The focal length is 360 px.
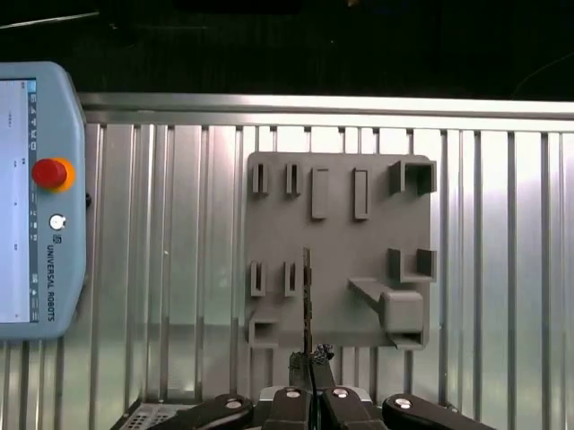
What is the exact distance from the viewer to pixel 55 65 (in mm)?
375

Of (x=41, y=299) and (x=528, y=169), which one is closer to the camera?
(x=41, y=299)

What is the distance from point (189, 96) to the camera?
0.410 meters

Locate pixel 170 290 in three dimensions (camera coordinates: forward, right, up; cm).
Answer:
(40.4, -13.1, -8.1)

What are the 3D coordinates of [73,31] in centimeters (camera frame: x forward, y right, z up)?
(119.4, -72.3, 64.0)

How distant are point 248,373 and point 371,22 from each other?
1.233 meters

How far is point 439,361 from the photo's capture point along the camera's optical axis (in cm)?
40.4

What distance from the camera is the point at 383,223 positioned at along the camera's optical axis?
40.0 centimetres

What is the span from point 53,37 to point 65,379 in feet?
4.102

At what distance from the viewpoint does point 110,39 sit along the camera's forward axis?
1.200 metres

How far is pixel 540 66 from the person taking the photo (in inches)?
48.26

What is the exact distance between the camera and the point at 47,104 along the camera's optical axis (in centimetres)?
37.3

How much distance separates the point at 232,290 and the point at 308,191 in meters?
0.141

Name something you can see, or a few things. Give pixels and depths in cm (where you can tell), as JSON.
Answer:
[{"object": "grey tray", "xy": [341, 243], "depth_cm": 40.0}, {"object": "ram", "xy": [307, 296]}]

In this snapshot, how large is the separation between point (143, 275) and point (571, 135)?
0.524 meters

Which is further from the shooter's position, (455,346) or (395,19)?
(395,19)

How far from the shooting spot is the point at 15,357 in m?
0.402
